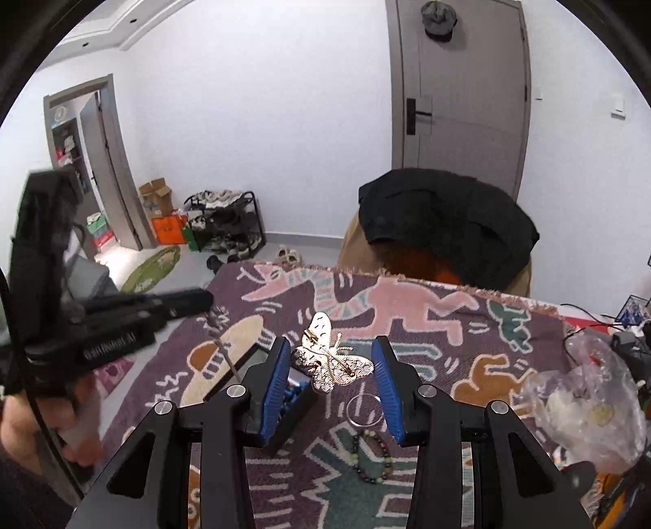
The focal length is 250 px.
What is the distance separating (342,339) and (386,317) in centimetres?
9.0

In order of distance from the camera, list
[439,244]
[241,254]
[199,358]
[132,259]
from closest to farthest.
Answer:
[199,358], [439,244], [241,254], [132,259]

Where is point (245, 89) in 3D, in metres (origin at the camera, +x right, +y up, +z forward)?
(-0.582, 1.314, 1.283)

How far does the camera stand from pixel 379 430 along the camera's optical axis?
28.0 centimetres

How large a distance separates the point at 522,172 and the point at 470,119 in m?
0.49

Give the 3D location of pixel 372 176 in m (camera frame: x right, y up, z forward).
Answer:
(0.281, 0.681, 1.533)

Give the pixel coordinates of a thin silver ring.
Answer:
[365, 410]

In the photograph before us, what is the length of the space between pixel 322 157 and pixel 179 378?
1552 mm

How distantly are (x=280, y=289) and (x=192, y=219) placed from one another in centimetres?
186.6

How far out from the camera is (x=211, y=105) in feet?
4.55

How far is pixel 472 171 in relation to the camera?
51.07 inches

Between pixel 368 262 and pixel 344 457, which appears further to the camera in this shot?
pixel 368 262

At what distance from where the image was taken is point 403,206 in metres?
0.57

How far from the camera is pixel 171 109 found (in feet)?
4.70

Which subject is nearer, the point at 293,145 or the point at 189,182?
the point at 293,145

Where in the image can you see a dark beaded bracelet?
[372,458]

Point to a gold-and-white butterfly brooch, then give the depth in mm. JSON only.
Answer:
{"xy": [331, 358], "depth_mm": 119}

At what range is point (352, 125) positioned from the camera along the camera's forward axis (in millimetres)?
1340

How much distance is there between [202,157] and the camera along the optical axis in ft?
5.59

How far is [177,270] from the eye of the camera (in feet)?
6.23
